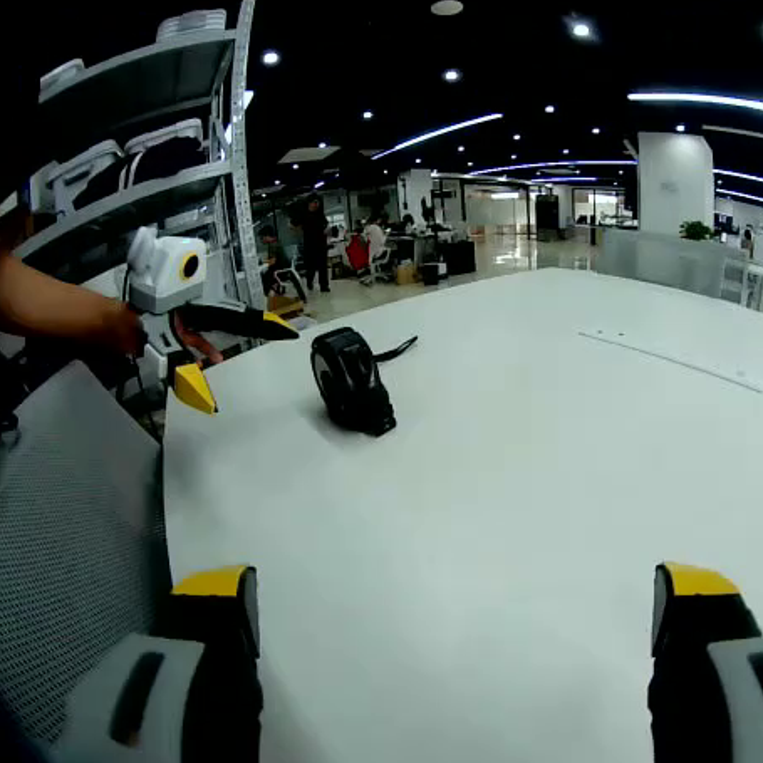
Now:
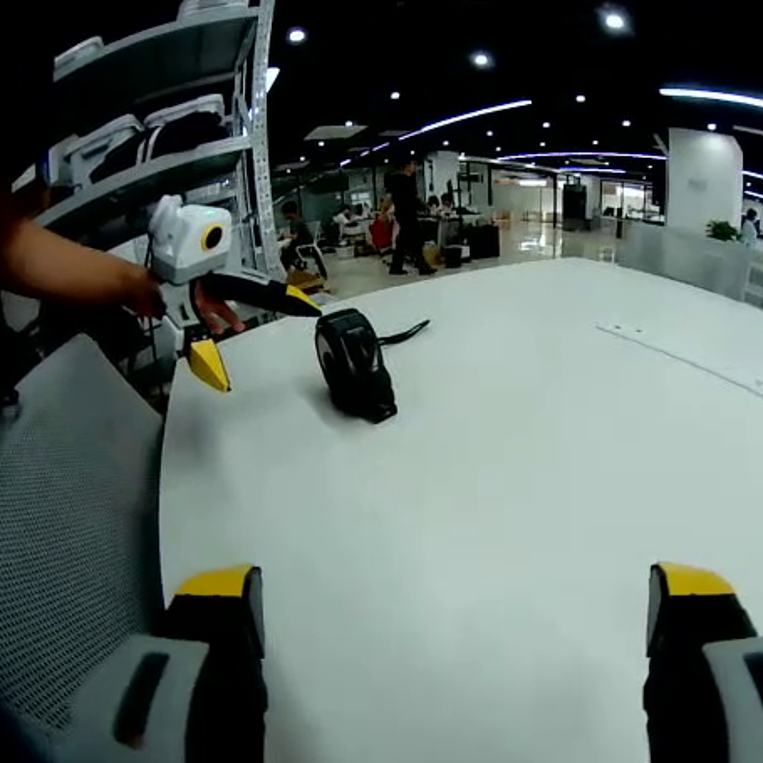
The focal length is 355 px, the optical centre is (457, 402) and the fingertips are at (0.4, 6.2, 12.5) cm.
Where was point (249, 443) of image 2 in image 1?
[244, 463]
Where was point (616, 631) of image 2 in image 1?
[617, 632]
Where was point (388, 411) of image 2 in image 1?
[387, 424]
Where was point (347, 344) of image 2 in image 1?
[345, 361]
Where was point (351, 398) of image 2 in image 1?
[350, 413]
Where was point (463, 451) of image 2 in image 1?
[463, 458]
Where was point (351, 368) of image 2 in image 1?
[350, 384]
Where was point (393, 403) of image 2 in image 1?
[392, 416]
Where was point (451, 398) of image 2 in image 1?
[446, 408]
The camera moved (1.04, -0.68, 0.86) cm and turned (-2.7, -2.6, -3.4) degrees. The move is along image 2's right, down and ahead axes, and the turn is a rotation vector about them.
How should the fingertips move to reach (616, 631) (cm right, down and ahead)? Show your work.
In image 1: (617, 632)
Lens distortion: too large to triangulate
Depth: about 14.4 cm
Right of the camera: about 8.3 cm
Down from the camera: about 12.0 cm
From the fingertips = (right, down, depth) - fingertips = (8.3, 12.0, 14.4) - (0.4, 6.2, 12.5) = (7.9, 5.8, 1.9) cm
Is that point where the fingertips would close? no
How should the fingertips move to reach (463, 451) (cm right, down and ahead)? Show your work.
In image 1: (463, 458)
Lens distortion: small
Without the rotation = (463, 458) rotated by (2.7, 2.6, 3.4) degrees = (476, 442)
Shift in x = 476 - 463 = 13 px
Pixels from centre = 476 - 457 = 19 px
Depth = (focal length * move right - pixels from centre * move ahead) / shift = (355 * 1.04 - 19 * 0.86) / 13 = (369.2 - 16.34) / 13 = 352.86 / 13 = 27.1 cm
Right of the camera = (x - centre x) * depth / focal length = (463 - 457) * 27.1 / 355 = 0.5 cm
Down from the camera = (y - centre y) * depth / focal length = (451 - 402) * 27.1 / 355 = 3.7 cm
From the fingertips = (right, down, depth) - fingertips = (0.5, 3.7, 27.1) - (0.4, 6.2, 12.5) = (0.1, -2.5, 14.6) cm
Is that point where the fingertips would close? no
